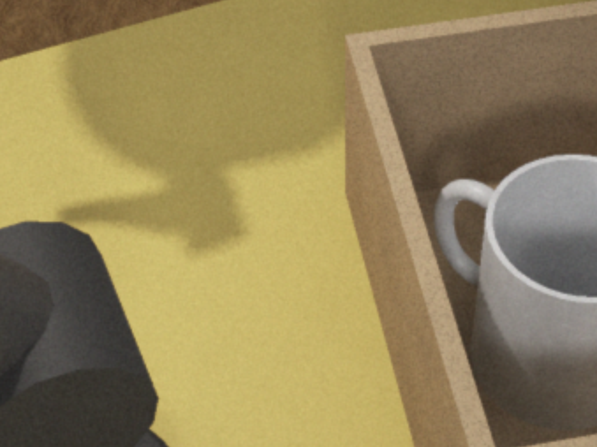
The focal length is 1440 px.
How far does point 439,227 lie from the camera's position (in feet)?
2.389

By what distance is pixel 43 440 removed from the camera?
54.6cm

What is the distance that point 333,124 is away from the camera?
0.852 meters

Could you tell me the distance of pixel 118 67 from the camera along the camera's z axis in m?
0.888

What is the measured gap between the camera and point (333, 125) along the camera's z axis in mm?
851
